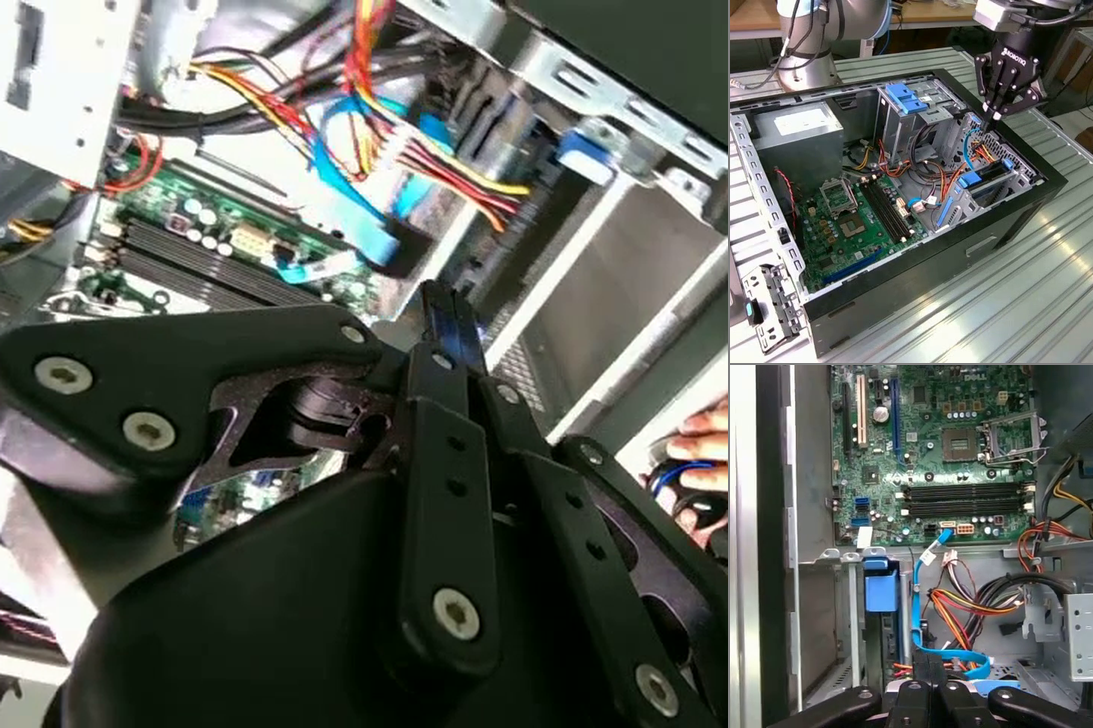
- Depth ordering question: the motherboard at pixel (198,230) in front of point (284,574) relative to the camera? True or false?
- False.
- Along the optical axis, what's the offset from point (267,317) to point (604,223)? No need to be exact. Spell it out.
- Twenty centimetres.
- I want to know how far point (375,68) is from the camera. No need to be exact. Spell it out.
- Twenty-five centimetres.
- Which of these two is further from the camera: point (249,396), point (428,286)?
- Point (428,286).
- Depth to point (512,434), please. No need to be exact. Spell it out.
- Twelve centimetres.
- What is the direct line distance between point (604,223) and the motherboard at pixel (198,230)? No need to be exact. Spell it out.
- Twenty-three centimetres.
